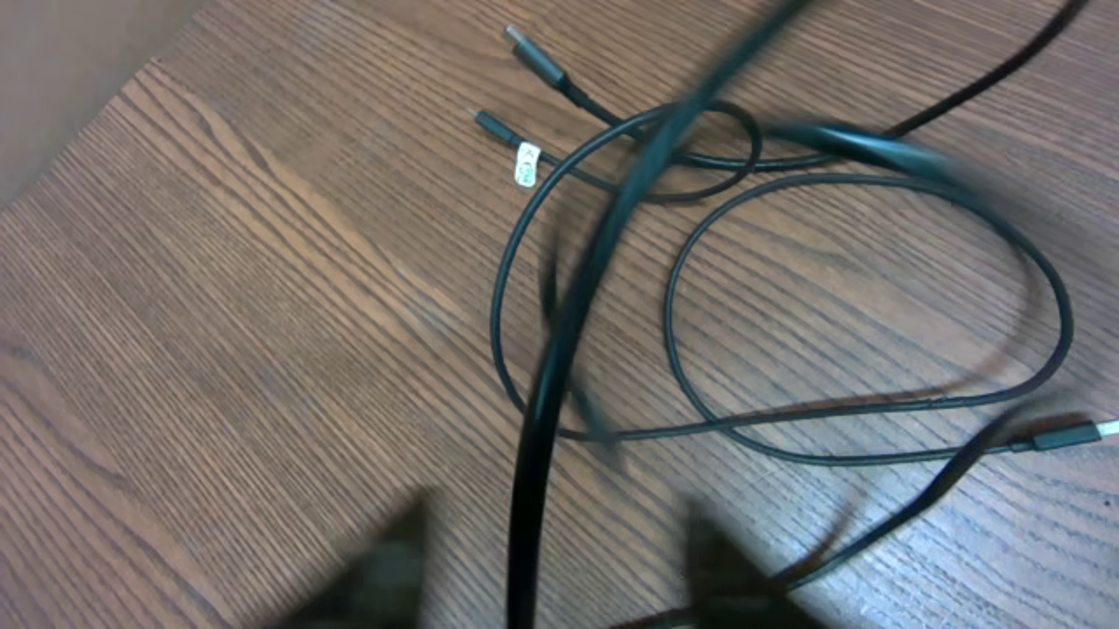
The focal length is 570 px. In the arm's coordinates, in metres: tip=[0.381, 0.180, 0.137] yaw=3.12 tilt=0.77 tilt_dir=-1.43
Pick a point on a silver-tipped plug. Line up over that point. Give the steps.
Silver-tipped plug: at (1067, 439)
Spot straight below the gripper: (613, 502)
Error right in the image ≈ 0.165 m
Error up in the image ≈ 0.022 m
Image right, in the arm's axes = (cos(yaw), sin(yaw)) = (cos(3.12), sin(3.12)) = (-1.000, 0.022)
Image up, in the arm's axes = (-sin(yaw), cos(yaw)) = (-0.022, -1.000)
Move = error right * image right + error up * image up = 0.165 * (-1.000, 0.022) + 0.022 * (-0.022, -1.000) = (-0.165, -0.018) m
Goal = tip + move = (0.381, 0.180) + (-0.165, -0.018) = (0.216, 0.162) m
Distance to move = sqrt((-0.165)^2 + (-0.018)^2) = 0.166 m
Lined up already (within 0.02 m)? 0.166 >= 0.02, so no
